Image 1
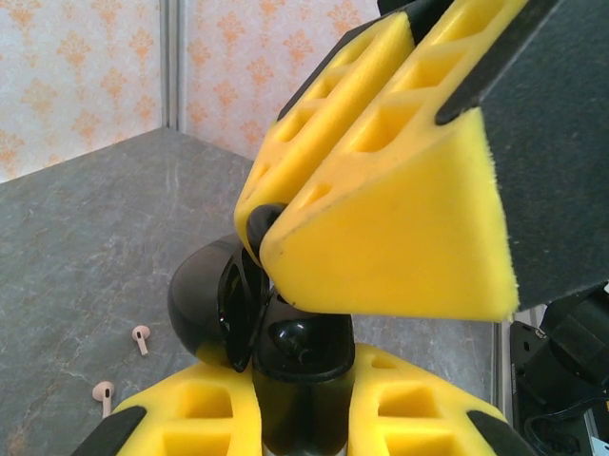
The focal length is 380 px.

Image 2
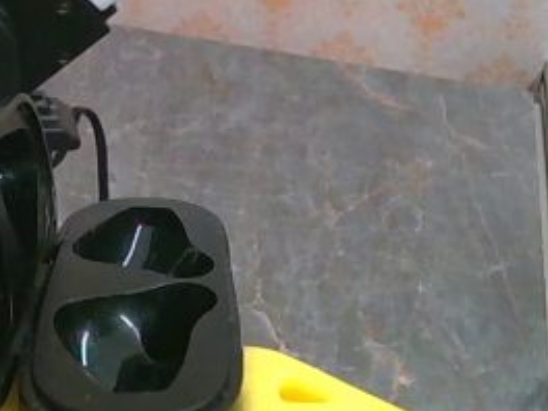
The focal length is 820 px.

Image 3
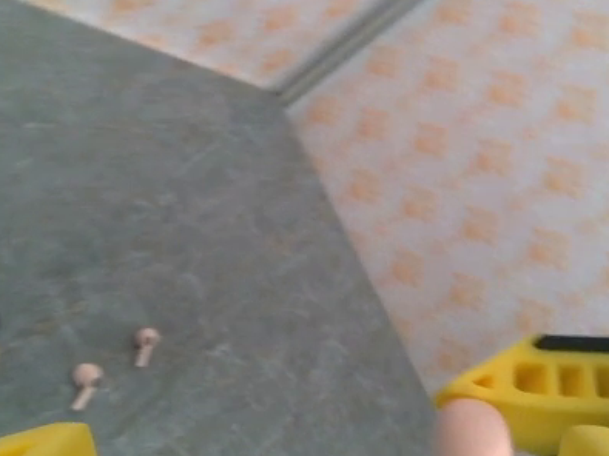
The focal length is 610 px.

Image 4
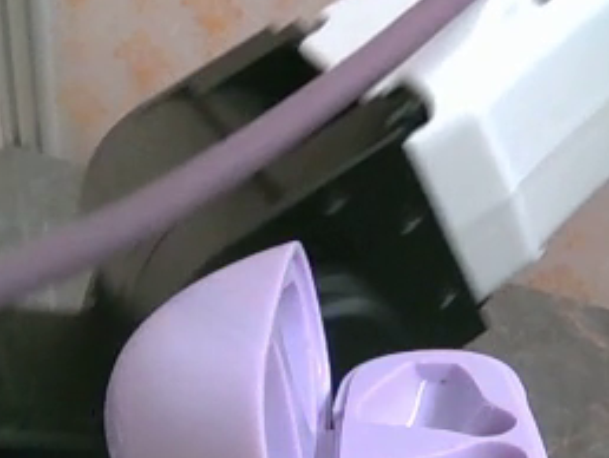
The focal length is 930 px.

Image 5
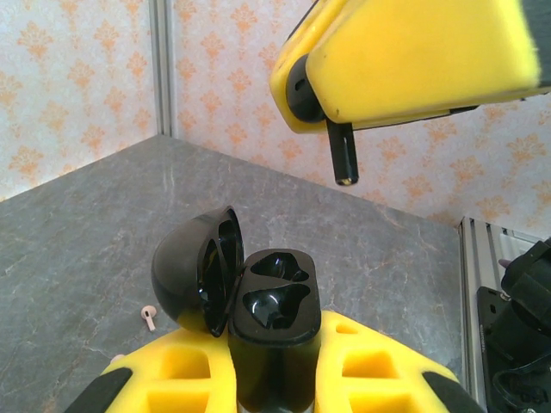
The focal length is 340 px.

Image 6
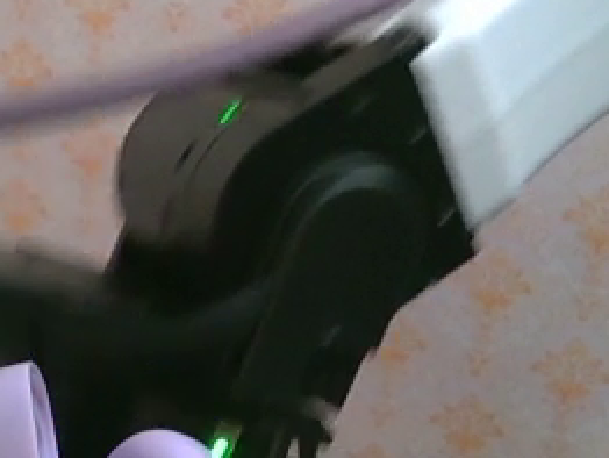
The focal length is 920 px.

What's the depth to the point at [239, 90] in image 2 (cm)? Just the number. 69.0
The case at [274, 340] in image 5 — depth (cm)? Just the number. 6.6
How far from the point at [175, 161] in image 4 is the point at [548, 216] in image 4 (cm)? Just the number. 7.7
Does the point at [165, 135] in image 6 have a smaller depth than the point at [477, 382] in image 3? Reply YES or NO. NO
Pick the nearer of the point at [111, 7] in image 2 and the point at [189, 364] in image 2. point at [189, 364] in image 2
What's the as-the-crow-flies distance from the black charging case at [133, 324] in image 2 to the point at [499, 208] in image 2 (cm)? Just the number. 54.2
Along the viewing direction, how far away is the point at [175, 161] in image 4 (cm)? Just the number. 19.0
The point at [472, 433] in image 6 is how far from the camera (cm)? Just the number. 76.4
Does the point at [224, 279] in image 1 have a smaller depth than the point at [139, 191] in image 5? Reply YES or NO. YES
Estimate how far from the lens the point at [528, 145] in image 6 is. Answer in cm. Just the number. 23.2
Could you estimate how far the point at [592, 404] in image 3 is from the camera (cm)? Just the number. 18.2
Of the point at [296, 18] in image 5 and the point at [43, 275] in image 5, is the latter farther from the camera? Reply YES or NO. NO
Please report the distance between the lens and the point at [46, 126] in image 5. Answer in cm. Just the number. 60.1
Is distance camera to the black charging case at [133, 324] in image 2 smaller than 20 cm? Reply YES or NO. YES
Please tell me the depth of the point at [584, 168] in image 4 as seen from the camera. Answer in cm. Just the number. 19.5
